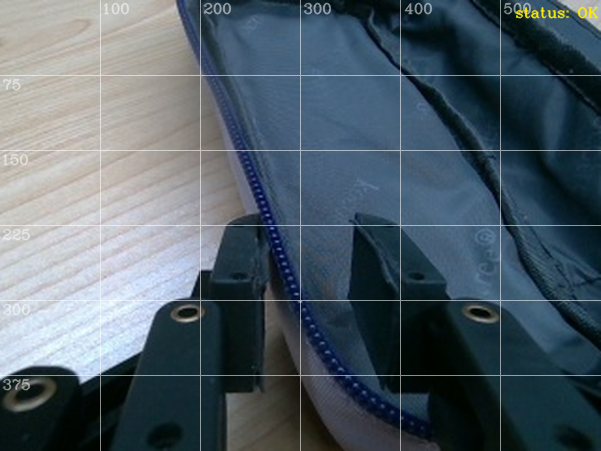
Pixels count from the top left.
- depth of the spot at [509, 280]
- 13.6 cm
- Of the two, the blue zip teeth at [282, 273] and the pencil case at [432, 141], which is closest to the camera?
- The blue zip teeth
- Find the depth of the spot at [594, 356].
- 11.6 cm
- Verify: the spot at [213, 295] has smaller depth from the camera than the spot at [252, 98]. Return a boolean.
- True
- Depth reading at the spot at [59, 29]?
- 19.8 cm
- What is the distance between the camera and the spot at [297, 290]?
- 8.8 cm
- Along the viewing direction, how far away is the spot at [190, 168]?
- 15.7 cm
